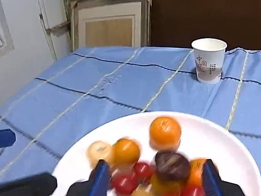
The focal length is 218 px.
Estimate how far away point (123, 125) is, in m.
0.331
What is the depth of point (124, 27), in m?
1.326
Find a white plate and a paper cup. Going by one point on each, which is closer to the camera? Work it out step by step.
White plate: pixel (244, 162), depth ≈ 25.2 cm
Paper cup: pixel (208, 61), depth ≈ 42.6 cm
Depths: 25.2 < 42.6
Answer: white plate
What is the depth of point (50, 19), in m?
1.364
